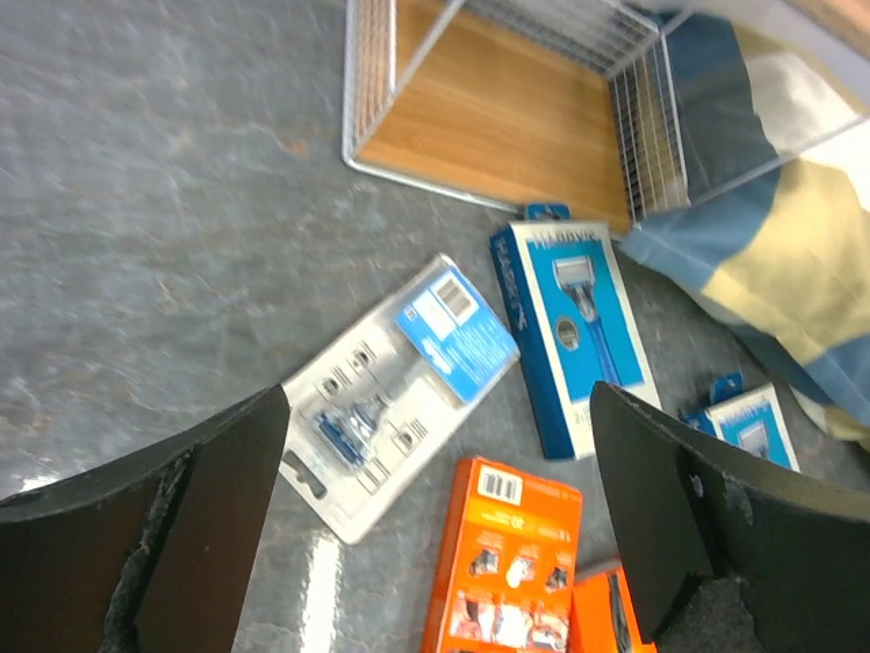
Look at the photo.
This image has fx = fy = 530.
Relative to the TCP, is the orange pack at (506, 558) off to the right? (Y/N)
Y.

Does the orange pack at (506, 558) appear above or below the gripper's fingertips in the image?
In the image, the orange pack at (506, 558) is below the gripper's fingertips.

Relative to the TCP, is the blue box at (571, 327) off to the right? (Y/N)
Y.

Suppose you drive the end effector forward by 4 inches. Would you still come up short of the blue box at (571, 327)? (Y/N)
Y.

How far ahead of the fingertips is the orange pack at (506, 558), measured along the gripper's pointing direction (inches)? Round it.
Approximately 1 inch.

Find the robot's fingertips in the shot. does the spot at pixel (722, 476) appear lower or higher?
In the shot, the spot at pixel (722, 476) appears lower than the robot's fingertips.

